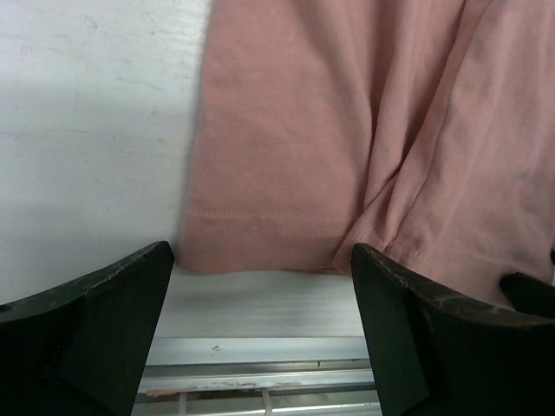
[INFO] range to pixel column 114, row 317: 10 centimeters
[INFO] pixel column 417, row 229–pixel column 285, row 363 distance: 10 centimeters
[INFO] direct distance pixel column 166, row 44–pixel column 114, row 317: 10 centimeters
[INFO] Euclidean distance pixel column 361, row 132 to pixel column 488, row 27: 6 centimeters
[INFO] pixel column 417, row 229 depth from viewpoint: 16 centimeters
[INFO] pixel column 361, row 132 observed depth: 15 centimeters
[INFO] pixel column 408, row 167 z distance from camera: 15 centimeters
